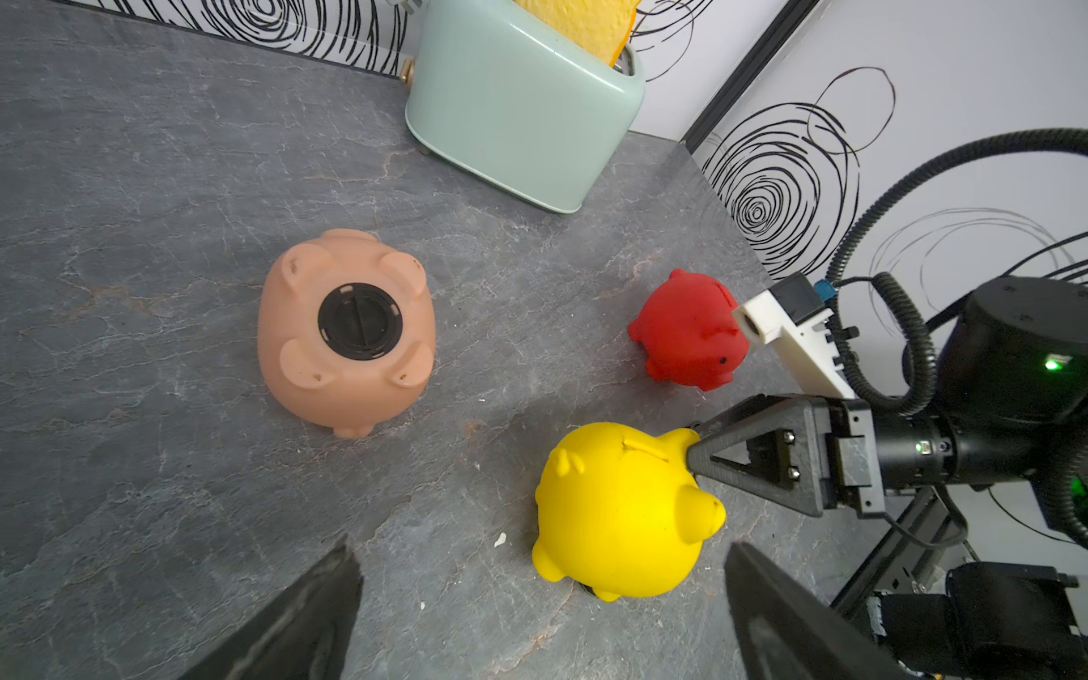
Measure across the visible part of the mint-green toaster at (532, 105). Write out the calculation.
Real size ≈ 21.9 cm
Edge pixels: (416, 59), (620, 141)
Apparent size = √((620 - 416)² + (141 - 59)²) = 220 px
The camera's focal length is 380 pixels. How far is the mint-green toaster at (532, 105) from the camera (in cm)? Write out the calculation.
Distance = focal length · real size / apparent size = 380 · 21.9 / 220 = 37.8 cm
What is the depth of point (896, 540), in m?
0.494
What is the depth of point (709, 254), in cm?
63.2
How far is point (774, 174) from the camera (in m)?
0.722
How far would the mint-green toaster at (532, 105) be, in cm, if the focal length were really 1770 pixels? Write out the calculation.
Distance = focal length · real size / apparent size = 1770 · 21.9 / 220 = 176.2 cm
